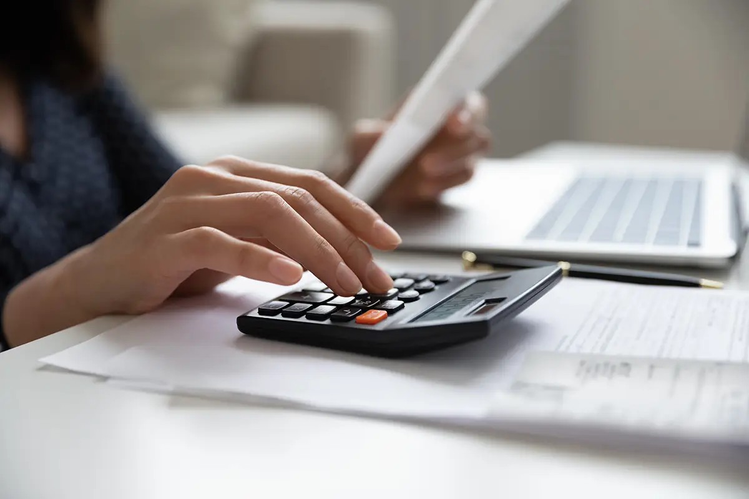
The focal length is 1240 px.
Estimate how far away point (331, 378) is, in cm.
49.5
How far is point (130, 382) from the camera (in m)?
0.503
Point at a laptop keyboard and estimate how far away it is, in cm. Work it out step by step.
Location: (625, 213)
Opposite edges: (542, 218), (700, 208)
Size in pixels = sqrt((700 - 542)^2 + (218 - 208)^2) = 158 px
Physical size ≈ 9.8 cm
Depth = focal length * physical size / size in pixels = 1240 * 9.8 / 158 = 76.9 cm
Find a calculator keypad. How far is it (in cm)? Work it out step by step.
Location: (352, 305)
Opposite edges: (258, 312), (449, 278)
Size in pixels = sqrt((449 - 258)^2 + (312 - 278)^2) = 194 px
Physical size ≈ 8.6 cm
Depth = focal length * physical size / size in pixels = 1240 * 8.6 / 194 = 55.0 cm
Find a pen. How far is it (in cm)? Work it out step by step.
Location: (588, 271)
Opposite edges: (464, 258), (720, 285)
Size in pixels = sqrt((720 - 464)^2 + (285 - 258)^2) = 257 px
Physical size ≈ 13.1 cm
Depth = focal length * physical size / size in pixels = 1240 * 13.1 / 257 = 63.2 cm
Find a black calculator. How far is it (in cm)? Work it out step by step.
Location: (401, 312)
Opposite edges: (239, 329), (560, 279)
Size in pixels = sqrt((560 - 239)^2 + (329 - 279)^2) = 325 px
Physical size ≈ 13.9 cm
Depth = focal length * physical size / size in pixels = 1240 * 13.9 / 325 = 53.0 cm
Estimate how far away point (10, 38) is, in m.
1.068
